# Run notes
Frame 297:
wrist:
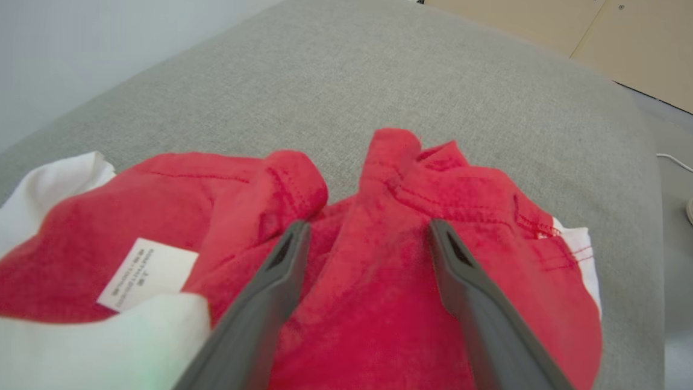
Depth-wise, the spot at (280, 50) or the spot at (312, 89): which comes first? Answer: The spot at (312, 89)
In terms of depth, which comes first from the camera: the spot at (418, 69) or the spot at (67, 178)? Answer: The spot at (67, 178)
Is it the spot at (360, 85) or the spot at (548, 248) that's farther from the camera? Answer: The spot at (360, 85)
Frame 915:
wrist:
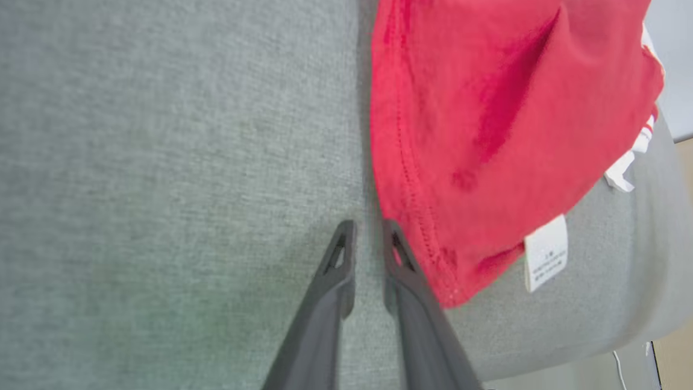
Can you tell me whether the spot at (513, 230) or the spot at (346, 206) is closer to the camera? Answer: The spot at (346, 206)
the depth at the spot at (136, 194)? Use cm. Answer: 8.2 cm
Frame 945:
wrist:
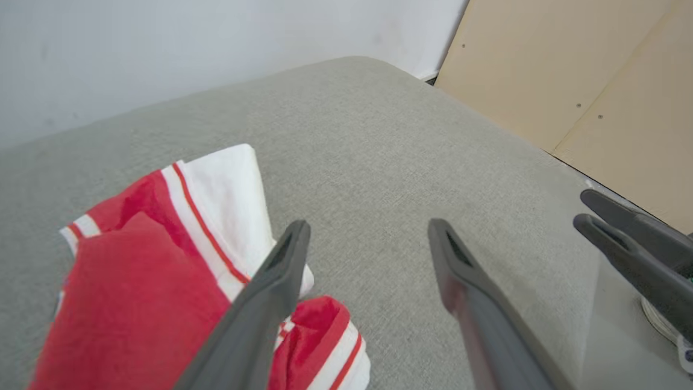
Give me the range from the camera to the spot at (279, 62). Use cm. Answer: 60.6 cm
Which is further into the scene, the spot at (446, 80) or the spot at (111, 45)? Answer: The spot at (446, 80)
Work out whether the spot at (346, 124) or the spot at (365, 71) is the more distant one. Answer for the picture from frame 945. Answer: The spot at (365, 71)
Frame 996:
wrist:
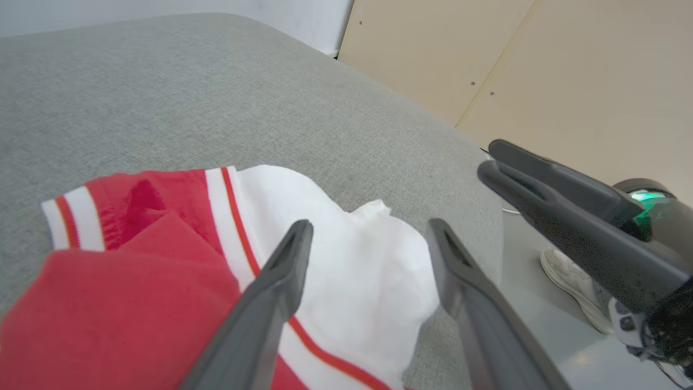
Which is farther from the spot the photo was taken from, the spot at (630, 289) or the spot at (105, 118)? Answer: The spot at (105, 118)
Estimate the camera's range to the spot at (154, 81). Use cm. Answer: 23.6 cm
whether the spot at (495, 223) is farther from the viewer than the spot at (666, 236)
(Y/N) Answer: Y
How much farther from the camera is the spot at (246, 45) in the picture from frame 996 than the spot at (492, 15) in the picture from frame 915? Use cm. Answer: 24.1 cm
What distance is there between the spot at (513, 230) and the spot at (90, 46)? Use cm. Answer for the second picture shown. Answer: 16.6 cm
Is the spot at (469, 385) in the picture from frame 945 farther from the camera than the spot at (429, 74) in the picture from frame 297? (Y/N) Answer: N
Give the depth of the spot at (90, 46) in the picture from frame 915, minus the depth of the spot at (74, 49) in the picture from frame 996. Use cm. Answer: -16.3 cm
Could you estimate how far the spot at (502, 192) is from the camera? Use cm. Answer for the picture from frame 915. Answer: 12.9 cm
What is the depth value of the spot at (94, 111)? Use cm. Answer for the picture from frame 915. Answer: 7.8 cm
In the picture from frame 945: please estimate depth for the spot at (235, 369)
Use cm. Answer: 5.9 cm
